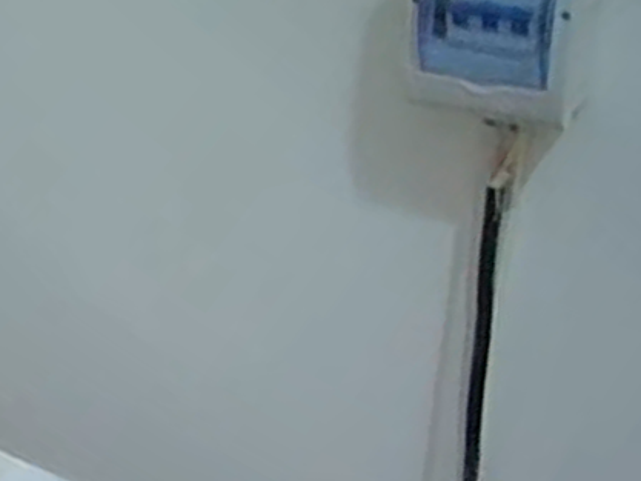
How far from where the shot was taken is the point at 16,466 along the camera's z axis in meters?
0.77

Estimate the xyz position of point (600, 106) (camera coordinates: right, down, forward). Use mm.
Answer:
(172, -83, 658)

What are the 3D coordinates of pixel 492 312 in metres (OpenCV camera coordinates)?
(0.127, 0.054, 0.783)

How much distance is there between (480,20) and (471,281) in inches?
8.68

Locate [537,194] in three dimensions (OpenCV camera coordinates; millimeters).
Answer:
(144, -31, 709)

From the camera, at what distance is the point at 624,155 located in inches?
26.91

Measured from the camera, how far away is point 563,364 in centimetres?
79.5

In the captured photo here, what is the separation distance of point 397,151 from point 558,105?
0.410 ft

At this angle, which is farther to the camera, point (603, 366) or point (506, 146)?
point (603, 366)

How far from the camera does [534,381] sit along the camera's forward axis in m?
0.81

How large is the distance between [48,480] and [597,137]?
45.7cm

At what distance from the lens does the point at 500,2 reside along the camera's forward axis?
0.61 m

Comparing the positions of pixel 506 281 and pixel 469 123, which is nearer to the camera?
pixel 469 123

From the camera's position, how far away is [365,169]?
2.478ft

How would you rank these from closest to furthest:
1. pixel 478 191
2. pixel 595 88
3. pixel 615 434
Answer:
pixel 595 88 < pixel 478 191 < pixel 615 434

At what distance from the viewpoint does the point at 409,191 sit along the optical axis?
0.76 metres

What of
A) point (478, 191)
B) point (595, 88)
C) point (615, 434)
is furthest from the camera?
point (615, 434)

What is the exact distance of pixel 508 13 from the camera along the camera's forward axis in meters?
0.61

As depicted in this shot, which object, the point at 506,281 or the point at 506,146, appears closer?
the point at 506,146

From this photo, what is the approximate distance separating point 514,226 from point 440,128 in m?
0.10

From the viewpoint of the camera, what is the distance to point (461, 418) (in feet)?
2.72

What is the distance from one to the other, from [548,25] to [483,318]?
0.26 meters

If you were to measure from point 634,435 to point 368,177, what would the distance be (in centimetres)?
28.1
